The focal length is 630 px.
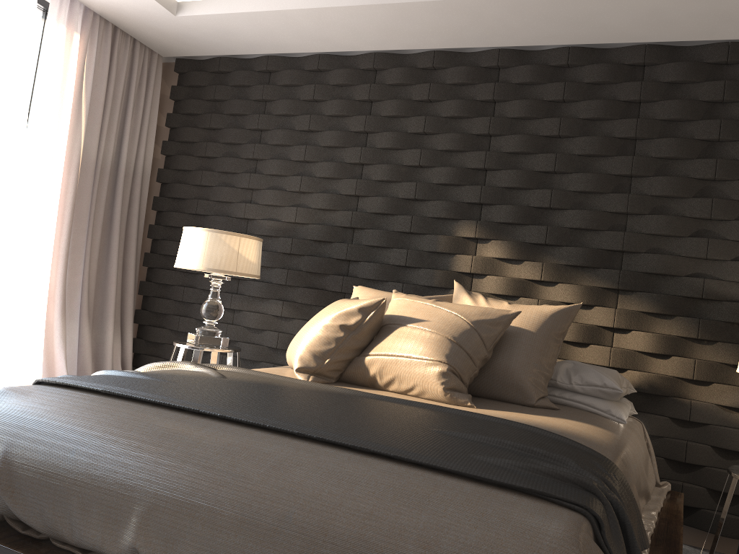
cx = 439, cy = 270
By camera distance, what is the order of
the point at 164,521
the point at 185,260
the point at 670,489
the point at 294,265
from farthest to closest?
the point at 294,265 > the point at 185,260 > the point at 670,489 > the point at 164,521

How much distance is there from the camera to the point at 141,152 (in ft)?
14.4

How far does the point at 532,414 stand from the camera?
2.43 metres

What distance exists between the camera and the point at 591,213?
10.9 ft

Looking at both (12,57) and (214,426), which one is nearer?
(214,426)

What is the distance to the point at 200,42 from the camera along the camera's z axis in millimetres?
4161

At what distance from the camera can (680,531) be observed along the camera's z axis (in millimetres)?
2396

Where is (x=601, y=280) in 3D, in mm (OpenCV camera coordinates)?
(841, 50, 3294)

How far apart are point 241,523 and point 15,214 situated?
119 inches

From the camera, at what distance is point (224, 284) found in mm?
4169

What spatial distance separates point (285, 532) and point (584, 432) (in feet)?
4.21

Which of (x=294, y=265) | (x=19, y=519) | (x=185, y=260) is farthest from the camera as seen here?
(x=294, y=265)

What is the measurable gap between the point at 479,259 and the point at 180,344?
168 cm

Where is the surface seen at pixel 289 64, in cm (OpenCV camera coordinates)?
(-98, -136, 418)

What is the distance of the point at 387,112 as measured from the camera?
12.6 feet

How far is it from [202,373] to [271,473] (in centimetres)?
97

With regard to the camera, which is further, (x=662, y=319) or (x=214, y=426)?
(x=662, y=319)

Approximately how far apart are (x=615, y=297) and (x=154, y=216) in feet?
10.6

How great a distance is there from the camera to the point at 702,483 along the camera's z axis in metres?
3.03

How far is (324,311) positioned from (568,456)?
130 centimetres

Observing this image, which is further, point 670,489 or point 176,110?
point 176,110

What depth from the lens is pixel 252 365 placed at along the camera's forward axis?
404 centimetres

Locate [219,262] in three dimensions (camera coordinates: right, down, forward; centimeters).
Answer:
(-117, -4, 338)
